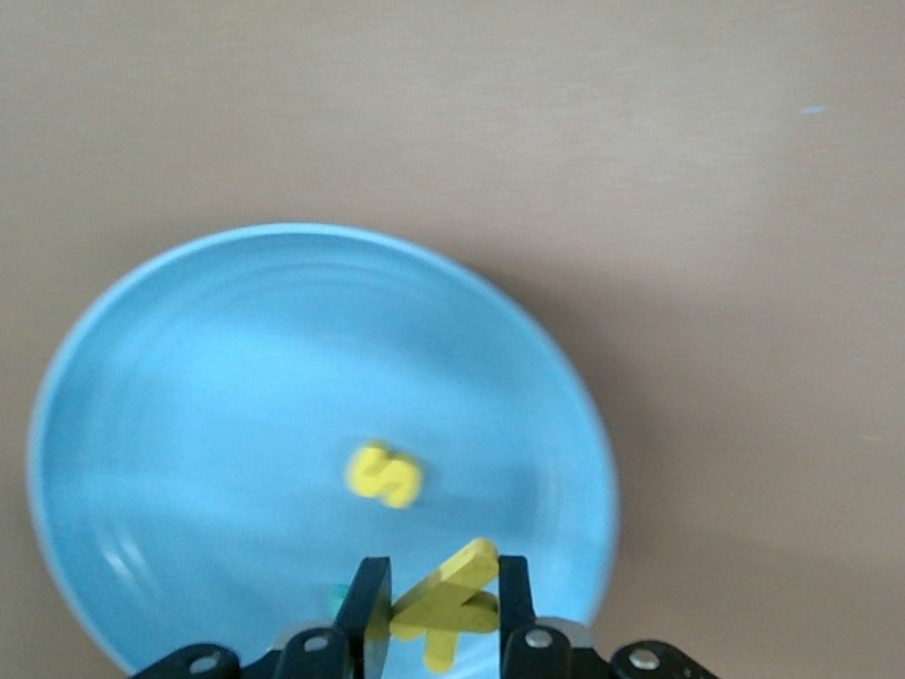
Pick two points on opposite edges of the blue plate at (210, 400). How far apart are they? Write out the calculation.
Actual size ≈ 18.8 cm
Edges: (30, 472), (589, 402)
Size in pixels = √((589 − 30)² + (472 − 402)²) = 563 px
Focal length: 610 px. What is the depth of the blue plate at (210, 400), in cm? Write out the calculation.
Depth = focal length × actual size ÷ size in pixels = 610 × 18.8 ÷ 563 = 20.4 cm
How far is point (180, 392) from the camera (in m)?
0.21
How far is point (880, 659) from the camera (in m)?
0.24
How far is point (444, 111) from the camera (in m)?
0.20
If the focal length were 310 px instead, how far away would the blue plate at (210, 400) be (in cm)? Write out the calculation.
Depth = focal length × actual size ÷ size in pixels = 310 × 18.8 ÷ 563 = 10.4 cm
